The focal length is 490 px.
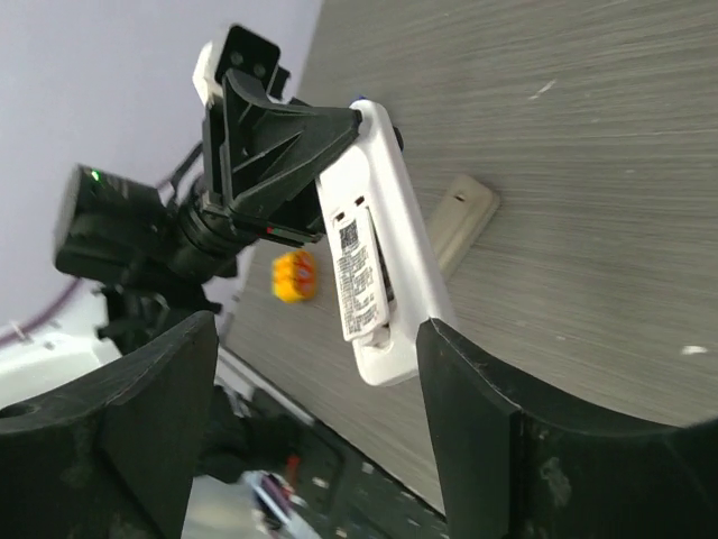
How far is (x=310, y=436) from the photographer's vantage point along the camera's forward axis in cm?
54.8

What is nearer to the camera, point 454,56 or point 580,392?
point 580,392

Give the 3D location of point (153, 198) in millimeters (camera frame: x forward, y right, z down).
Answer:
(325, -142, -49)

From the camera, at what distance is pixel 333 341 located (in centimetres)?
56.7

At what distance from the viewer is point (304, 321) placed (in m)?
0.616

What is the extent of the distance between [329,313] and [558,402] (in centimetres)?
50.6

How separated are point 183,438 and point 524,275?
0.347m

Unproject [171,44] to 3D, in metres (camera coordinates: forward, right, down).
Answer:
(0.690, -0.276, -0.330)

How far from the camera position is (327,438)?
0.534 m

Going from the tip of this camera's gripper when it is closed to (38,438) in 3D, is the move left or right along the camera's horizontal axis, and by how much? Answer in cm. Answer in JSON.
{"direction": "left", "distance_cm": 2.4}

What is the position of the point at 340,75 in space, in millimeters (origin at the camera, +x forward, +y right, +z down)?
(669, -27, -267)

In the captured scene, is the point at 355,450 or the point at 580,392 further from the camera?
the point at 355,450

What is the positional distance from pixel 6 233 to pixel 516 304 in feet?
2.073

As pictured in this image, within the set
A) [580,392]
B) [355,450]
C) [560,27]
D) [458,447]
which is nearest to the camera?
[458,447]

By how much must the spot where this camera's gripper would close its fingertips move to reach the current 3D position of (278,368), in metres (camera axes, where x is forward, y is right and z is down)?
(0.488, -0.094, 0.114)

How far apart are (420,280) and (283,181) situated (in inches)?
3.52

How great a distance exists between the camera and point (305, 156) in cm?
23.5

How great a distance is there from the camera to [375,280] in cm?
19.6

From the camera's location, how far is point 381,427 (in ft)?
1.596

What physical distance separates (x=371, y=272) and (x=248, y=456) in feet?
1.273

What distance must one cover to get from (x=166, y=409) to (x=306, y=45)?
30.05 inches

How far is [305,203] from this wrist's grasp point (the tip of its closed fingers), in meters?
0.144

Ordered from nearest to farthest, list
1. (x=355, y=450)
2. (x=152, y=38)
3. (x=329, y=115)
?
(x=329, y=115)
(x=355, y=450)
(x=152, y=38)

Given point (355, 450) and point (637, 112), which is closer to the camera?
point (637, 112)

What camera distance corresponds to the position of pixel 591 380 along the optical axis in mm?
353

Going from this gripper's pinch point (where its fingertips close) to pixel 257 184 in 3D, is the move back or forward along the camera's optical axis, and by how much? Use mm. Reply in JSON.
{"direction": "forward", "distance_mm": 114}

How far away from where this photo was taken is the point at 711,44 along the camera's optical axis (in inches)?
13.48
